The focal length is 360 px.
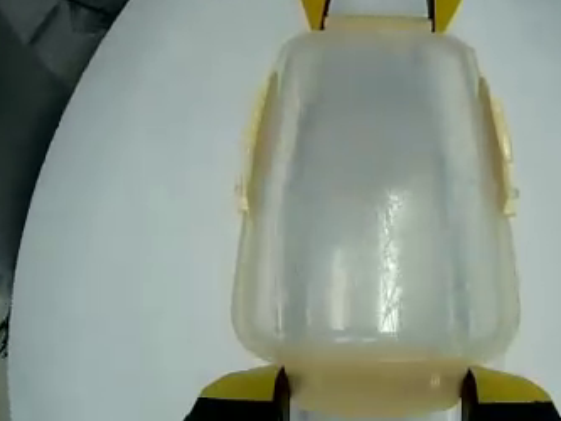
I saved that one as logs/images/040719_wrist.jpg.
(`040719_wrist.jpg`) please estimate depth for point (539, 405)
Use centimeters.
6.5 cm
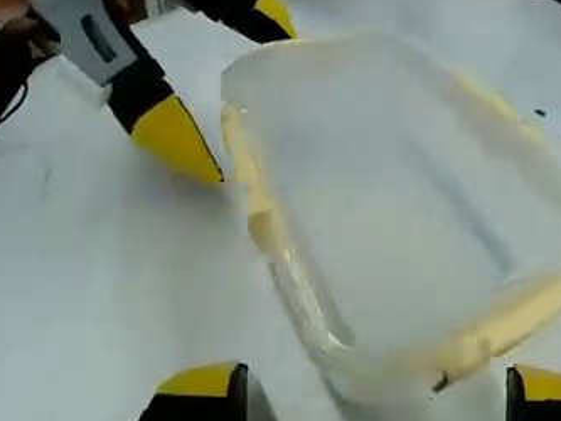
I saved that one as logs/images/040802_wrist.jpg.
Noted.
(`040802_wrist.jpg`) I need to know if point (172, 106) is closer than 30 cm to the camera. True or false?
True
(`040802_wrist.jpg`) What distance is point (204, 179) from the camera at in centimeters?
16.6 cm
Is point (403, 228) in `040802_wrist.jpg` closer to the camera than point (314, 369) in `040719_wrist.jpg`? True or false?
False
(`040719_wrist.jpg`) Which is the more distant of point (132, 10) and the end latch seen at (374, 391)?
Point (132, 10)
